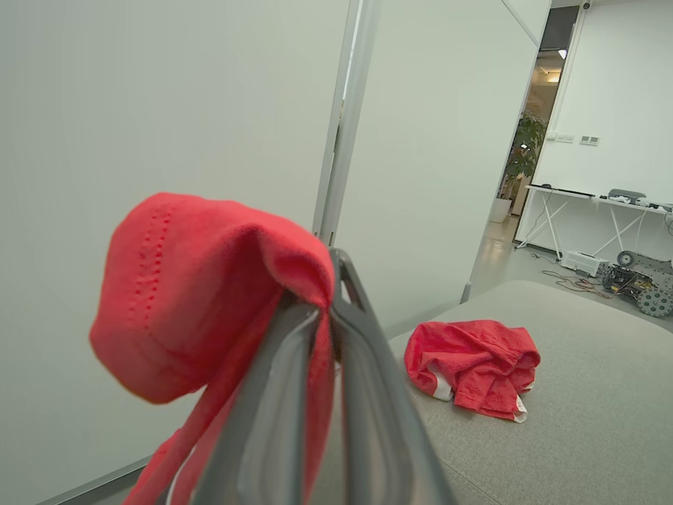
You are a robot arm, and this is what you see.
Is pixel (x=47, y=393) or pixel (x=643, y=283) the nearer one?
Pixel (x=47, y=393)
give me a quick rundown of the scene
A gripper is holding up red cloth in front of pale wall panels, with more crumpled red cloth on a grey padded surface to the right. In the background there's a white table with equipment on it, and a wheeled machine and cables on the floor. A leafy plant is visible through the opening behind.
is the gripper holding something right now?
Yes, it has a piece of red fabric pinched between its fingers.
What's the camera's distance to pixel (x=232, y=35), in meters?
0.47 m
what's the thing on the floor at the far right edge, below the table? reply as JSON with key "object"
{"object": "wheeled robot or vehicle with chunky wheels"}
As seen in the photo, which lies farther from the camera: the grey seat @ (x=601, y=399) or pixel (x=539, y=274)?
Pixel (x=539, y=274)
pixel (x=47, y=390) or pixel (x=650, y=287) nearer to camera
Pixel (x=47, y=390)
